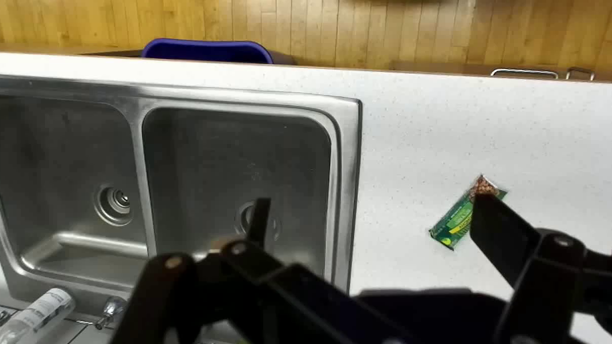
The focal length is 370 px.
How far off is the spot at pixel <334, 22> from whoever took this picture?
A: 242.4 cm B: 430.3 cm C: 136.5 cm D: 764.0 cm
C

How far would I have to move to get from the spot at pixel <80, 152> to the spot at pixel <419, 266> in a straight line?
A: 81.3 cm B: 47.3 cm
A

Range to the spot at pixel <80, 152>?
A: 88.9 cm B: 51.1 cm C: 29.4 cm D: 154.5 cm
A

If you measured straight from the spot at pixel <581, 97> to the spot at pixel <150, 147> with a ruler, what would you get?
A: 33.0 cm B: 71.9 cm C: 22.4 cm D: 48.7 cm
B

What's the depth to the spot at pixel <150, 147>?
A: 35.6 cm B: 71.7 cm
B

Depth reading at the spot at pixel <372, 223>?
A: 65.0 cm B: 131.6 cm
A

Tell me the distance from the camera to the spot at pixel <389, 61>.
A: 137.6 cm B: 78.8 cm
A

